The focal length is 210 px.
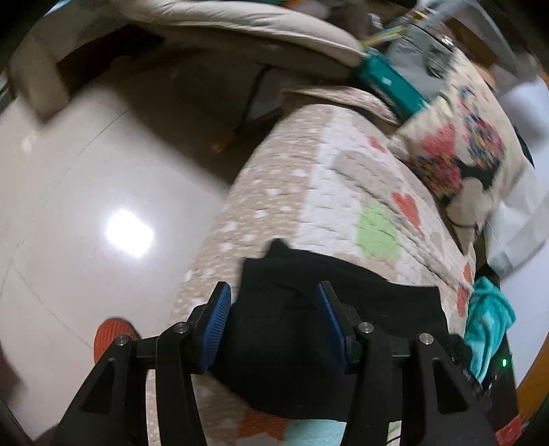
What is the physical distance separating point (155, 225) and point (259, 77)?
17.79 inches

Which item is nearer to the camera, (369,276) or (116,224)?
(369,276)

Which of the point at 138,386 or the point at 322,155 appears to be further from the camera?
the point at 322,155

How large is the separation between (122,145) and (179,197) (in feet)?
0.845

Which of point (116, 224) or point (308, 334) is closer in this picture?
point (308, 334)

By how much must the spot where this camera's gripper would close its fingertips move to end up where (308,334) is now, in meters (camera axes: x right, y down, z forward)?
(0.027, 0.043, 0.013)

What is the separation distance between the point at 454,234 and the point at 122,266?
2.645 ft

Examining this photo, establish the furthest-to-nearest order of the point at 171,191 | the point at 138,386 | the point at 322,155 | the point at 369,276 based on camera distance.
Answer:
the point at 171,191 → the point at 322,155 → the point at 369,276 → the point at 138,386

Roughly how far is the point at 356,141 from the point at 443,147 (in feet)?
0.636

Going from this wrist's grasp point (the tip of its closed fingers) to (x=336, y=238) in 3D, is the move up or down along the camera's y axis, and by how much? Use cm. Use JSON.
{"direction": "up", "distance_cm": 2.7}

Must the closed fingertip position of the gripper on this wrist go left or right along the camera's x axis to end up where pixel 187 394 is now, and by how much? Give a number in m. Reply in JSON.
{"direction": "left", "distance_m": 0.026}

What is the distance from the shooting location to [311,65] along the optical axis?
0.281 metres

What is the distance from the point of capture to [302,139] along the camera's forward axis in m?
0.271

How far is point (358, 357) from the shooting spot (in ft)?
0.207

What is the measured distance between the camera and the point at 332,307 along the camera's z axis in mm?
92

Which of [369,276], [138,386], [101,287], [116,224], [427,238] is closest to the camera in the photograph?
[138,386]

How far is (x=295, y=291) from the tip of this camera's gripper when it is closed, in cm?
3.7

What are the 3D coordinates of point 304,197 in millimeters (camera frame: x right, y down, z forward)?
(33, -36, 227)

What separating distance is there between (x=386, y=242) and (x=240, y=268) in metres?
0.195

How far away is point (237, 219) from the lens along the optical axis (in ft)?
0.739

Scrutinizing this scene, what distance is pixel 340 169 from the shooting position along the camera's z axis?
256mm

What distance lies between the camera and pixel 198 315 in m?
0.087

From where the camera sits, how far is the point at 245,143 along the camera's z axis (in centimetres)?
64.8

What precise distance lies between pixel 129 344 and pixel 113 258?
1.513 feet

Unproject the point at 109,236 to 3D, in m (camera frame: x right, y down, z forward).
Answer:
(-0.398, 0.014, 0.398)

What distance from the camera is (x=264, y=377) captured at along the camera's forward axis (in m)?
0.127

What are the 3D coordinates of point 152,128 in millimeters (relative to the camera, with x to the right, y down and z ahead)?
(-374, -317, 517)
